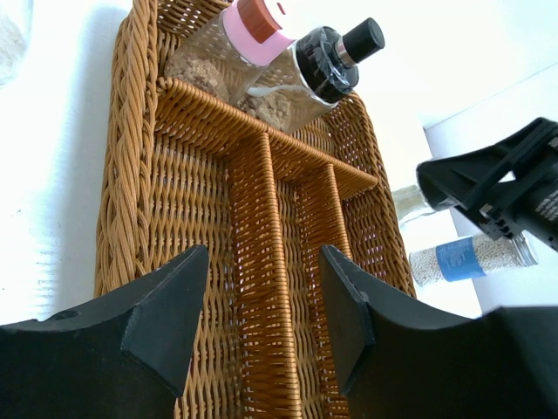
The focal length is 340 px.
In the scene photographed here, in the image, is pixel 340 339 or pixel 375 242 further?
pixel 375 242

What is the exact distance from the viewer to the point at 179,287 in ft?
0.363

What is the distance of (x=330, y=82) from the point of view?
26.5 centimetres

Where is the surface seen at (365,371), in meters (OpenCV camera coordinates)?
(0.021, 0.036, 0.077)

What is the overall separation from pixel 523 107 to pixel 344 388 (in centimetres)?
86.9

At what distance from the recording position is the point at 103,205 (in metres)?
0.209

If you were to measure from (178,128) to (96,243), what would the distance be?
0.332 ft

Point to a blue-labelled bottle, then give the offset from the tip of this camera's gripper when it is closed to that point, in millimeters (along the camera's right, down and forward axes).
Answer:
[471,257], offset (273, 41, 305)

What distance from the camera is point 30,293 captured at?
0.175m

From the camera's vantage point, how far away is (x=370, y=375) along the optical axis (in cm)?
7.4

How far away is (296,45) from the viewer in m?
0.268

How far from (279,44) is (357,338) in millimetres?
206

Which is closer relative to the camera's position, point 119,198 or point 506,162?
point 119,198

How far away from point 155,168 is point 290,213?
141 millimetres

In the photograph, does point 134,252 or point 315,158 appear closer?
point 134,252

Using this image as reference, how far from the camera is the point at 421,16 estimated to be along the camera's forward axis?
0.538 metres

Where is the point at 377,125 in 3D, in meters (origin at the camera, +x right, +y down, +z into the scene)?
(0.189, -0.161, 0.613)

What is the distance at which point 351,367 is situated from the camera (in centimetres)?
9.1
